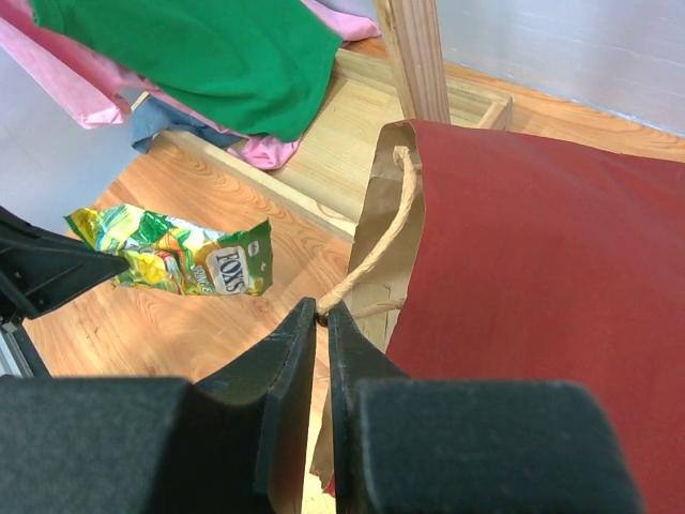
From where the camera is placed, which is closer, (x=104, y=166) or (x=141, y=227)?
(x=141, y=227)

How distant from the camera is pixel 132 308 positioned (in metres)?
0.593

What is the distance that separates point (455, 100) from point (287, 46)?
260 millimetres

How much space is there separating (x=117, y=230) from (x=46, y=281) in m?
0.070

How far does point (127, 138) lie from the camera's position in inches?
29.74

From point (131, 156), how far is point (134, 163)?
42 millimetres

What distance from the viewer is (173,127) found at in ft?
2.122

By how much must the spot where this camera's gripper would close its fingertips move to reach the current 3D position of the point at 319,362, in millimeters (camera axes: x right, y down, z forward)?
(-16, 102, 321)

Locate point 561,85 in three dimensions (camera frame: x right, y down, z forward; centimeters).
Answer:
(26.8, -20.4, 49.7)

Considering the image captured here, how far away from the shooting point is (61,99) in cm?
49.7

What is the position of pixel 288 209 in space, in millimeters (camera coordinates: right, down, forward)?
(-69, -61, 567)

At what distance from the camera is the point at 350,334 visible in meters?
0.106

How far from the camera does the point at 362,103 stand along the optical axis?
0.607m

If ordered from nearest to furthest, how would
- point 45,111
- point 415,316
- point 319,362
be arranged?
point 415,316, point 319,362, point 45,111

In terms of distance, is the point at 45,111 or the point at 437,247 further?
the point at 45,111

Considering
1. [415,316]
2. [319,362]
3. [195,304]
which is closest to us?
[415,316]

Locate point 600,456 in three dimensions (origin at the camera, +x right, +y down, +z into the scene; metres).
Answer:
(0.019, 0.015, 0.030)

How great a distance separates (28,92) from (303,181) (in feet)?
1.487

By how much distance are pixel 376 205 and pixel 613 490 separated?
0.345 meters

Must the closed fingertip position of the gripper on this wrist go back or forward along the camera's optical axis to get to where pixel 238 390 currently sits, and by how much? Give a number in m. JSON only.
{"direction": "back", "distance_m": 0.079}

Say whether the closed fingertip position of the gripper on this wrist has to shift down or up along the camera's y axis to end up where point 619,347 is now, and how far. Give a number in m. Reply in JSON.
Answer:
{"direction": "down", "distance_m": 0.020}

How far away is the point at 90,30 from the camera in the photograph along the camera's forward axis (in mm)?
449

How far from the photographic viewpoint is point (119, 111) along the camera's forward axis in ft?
1.645

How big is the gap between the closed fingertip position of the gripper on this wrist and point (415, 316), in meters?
0.043

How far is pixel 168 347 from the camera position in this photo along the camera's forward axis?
0.545 metres

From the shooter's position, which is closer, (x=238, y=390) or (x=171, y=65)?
(x=238, y=390)

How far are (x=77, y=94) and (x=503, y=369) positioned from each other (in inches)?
21.63
